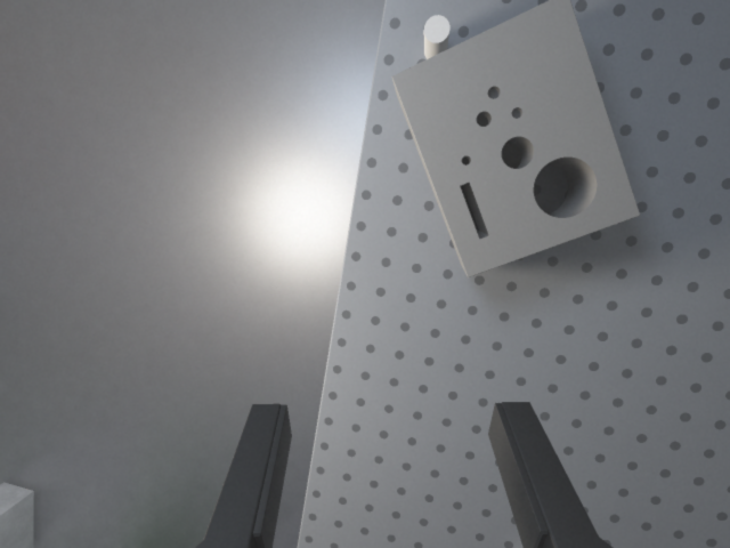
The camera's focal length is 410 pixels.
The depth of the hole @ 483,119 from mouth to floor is 18 millimeters.
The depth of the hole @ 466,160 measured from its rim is 15 millimeters.
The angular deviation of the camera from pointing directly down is 13 degrees.
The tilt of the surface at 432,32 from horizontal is 1 degree.
